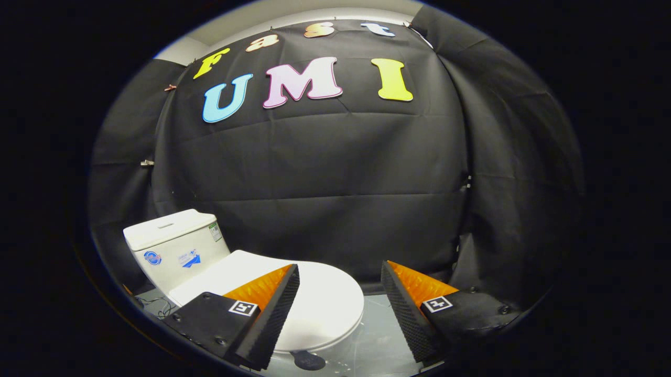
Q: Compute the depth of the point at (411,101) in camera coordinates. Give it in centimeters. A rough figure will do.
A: 61
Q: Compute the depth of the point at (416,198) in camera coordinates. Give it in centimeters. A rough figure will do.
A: 68
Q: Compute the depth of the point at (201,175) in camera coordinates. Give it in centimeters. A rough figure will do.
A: 68
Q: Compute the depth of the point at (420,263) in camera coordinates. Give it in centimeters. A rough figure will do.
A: 75
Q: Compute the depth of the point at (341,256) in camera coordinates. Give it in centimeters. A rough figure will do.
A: 73
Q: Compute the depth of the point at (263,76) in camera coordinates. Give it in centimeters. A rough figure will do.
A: 60
